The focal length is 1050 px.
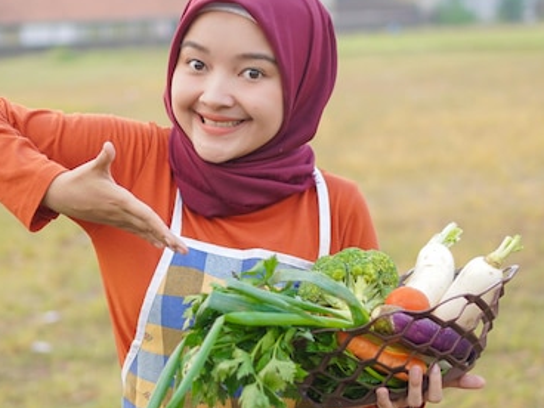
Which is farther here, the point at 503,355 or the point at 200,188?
the point at 503,355

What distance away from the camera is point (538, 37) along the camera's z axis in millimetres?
38683

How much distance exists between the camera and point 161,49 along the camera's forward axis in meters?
50.4

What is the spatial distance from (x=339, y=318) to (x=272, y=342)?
0.13 metres

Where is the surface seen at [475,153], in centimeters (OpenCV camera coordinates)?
(224, -56, 1161)

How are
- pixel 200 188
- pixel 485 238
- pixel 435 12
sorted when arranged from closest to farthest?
pixel 200 188 < pixel 485 238 < pixel 435 12

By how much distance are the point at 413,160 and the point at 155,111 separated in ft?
24.2

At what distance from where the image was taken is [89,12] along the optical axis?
5668 centimetres

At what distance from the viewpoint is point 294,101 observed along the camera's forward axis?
213 cm

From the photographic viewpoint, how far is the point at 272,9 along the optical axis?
201 cm

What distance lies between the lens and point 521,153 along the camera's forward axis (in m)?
11.6

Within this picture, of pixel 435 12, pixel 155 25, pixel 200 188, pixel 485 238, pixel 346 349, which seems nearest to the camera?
pixel 346 349

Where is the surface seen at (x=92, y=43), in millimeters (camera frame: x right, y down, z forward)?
(-9186, -8204, 53166)

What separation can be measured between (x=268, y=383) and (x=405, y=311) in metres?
0.26

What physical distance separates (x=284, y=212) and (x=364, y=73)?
971 inches

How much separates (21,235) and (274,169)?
21.7 feet

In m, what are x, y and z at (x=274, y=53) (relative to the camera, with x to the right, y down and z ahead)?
(0.00, -0.29, 2.03)

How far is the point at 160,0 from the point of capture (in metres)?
58.1

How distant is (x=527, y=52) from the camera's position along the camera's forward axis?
1210 inches

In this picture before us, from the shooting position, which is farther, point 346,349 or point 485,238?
point 485,238

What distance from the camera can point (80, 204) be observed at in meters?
1.87

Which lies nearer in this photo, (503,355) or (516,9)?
(503,355)

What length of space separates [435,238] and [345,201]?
0.21 meters
